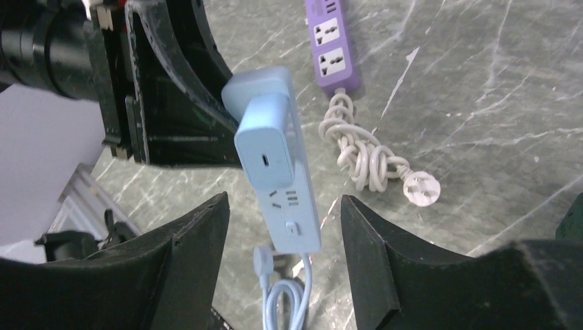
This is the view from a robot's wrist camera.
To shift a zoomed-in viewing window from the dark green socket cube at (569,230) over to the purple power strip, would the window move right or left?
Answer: left
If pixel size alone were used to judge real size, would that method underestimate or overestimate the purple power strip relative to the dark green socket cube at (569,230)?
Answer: underestimate
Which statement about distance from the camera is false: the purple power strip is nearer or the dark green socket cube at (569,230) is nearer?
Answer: the purple power strip is nearer
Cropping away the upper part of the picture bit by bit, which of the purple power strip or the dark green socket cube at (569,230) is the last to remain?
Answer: the dark green socket cube
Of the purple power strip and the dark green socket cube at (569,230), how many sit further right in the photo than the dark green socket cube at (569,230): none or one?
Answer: none
